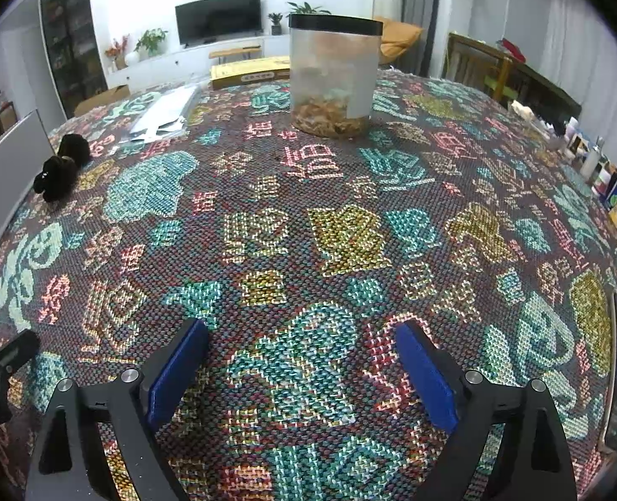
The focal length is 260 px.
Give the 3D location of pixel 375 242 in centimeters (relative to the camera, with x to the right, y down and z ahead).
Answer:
(3.9, -0.5, 14.8)

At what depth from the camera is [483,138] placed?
0.27m

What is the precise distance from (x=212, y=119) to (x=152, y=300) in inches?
8.79

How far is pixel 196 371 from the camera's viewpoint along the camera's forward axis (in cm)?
10.0

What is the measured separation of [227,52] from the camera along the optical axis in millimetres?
1773

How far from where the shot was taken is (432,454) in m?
0.08

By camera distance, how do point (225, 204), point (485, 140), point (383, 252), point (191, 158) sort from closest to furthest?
point (383, 252)
point (225, 204)
point (191, 158)
point (485, 140)

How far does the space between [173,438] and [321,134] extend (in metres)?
0.25

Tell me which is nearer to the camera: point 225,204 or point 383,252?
point 383,252

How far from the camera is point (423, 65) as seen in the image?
176.7cm

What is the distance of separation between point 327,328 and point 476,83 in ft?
7.81

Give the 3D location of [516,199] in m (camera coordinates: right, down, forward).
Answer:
(0.205, -0.050, 0.190)

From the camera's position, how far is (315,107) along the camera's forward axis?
0.21 m

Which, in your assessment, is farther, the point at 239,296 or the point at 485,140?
the point at 485,140

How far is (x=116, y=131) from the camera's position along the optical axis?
269 millimetres

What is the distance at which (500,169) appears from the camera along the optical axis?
0.723 feet

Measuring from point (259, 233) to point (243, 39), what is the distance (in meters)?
2.73
